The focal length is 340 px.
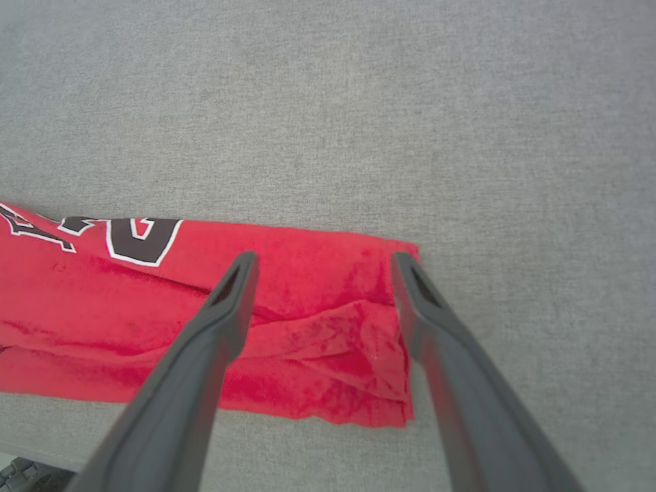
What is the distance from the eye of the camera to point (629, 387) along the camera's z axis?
16.5 cm

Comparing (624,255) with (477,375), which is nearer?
(477,375)

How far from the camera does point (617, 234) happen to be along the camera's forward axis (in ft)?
0.581

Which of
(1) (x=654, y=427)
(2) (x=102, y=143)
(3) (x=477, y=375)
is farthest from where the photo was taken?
(2) (x=102, y=143)

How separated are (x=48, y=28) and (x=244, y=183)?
1.008 ft

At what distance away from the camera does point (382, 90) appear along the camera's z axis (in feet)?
0.715

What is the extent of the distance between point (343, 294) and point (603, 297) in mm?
134

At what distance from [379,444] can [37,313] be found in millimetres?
234

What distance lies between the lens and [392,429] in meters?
0.179

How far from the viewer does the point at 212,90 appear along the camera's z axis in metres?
0.242

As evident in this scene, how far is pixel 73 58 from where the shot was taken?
0.946 feet

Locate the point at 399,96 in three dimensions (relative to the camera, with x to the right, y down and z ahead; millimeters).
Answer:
(46, -96, 215)

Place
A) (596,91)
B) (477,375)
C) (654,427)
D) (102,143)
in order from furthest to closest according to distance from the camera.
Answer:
(102,143), (596,91), (654,427), (477,375)

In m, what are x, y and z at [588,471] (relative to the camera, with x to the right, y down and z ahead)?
(0.130, 0.113, 0.164)

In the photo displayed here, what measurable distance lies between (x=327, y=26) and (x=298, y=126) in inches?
3.37

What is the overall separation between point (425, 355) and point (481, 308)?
11.4cm

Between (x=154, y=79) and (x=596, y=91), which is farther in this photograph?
(x=154, y=79)

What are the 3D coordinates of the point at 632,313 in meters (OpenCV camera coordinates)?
(0.155, 0.034, 0.170)

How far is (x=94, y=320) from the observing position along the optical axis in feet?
0.683

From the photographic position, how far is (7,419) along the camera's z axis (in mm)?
230

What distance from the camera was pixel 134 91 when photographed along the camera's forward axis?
25.7 cm

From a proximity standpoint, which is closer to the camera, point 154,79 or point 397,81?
point 397,81

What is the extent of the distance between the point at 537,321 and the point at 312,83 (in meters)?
0.200
